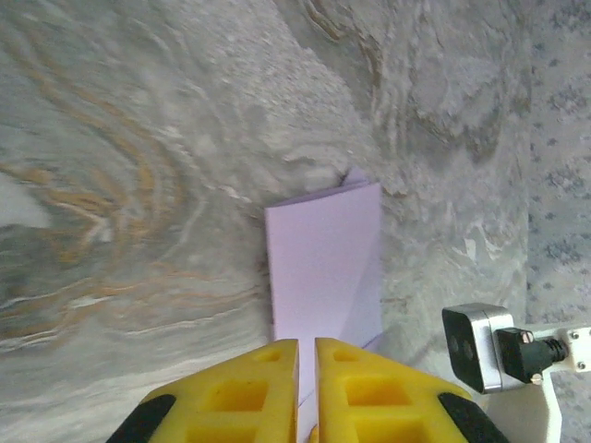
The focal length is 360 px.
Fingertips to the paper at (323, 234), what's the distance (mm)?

My estimate: 105 millimeters.

